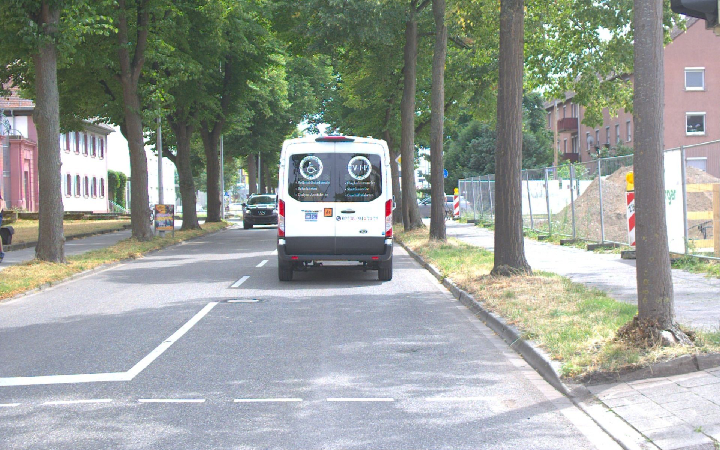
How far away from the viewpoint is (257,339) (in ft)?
45.6

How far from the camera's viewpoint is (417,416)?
894 centimetres

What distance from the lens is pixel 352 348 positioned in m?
13.0

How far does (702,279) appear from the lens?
18.7 metres

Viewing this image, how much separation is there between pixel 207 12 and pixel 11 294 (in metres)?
23.5

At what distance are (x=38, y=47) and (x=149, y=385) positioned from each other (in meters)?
17.0

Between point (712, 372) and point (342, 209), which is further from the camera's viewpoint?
point (342, 209)

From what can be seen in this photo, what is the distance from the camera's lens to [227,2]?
38.5 m

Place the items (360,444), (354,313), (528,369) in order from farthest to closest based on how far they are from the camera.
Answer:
1. (354,313)
2. (528,369)
3. (360,444)

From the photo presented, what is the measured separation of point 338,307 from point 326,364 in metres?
5.79

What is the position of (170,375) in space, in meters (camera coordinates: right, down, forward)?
(-1.62, 1.33, 11.16)

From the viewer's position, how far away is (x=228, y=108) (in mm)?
51324

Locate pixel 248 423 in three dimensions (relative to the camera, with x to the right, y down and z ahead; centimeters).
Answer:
(-75, 138, 878)

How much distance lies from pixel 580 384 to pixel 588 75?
40.2 feet

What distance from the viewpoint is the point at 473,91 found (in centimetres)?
5461

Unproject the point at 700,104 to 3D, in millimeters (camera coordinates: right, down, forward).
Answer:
(20929, -7057, 78455)

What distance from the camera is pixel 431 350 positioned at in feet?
41.8

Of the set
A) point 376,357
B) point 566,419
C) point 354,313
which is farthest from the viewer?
point 354,313

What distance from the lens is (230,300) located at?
1873 centimetres

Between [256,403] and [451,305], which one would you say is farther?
[451,305]

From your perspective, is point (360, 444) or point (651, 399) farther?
point (651, 399)

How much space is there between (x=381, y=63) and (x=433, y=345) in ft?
136

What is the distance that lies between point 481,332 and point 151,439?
21.9 ft
